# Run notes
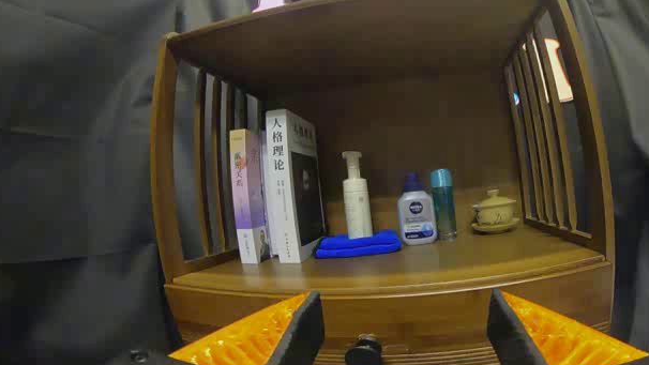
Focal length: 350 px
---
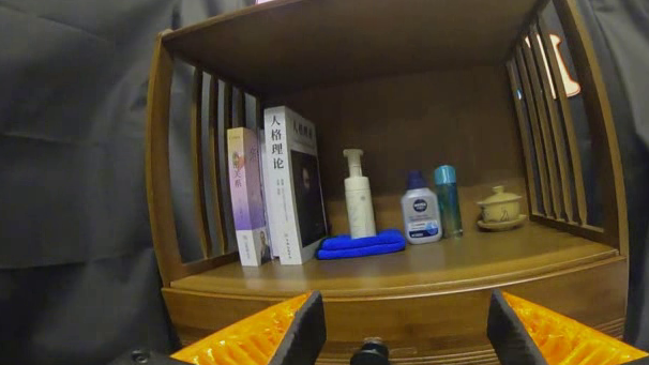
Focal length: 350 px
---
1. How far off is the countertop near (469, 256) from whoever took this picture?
Depth: 41.7 cm.
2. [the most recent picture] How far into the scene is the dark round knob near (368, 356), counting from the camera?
The dark round knob near (368, 356) sits about 28.8 cm away.
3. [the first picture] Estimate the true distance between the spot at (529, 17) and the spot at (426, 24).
My estimate is 16.2 cm.
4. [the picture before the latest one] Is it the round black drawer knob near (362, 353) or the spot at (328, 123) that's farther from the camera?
The spot at (328, 123), I'd say.
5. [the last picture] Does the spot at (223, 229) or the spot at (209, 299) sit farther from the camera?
That's the spot at (223, 229).
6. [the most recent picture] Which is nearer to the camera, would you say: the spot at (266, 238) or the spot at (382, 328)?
The spot at (382, 328) is nearer the lens.
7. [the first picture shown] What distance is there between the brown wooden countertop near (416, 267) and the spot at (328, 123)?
Approximately 43.3 cm.
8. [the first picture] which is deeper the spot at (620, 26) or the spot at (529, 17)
It would be the spot at (620, 26).
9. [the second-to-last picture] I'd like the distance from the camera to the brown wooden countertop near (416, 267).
About 43.3 cm.
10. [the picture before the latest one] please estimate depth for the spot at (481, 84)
Its depth is about 65.7 cm.
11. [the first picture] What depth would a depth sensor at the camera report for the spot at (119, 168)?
The camera is 94.4 cm from the spot at (119, 168).
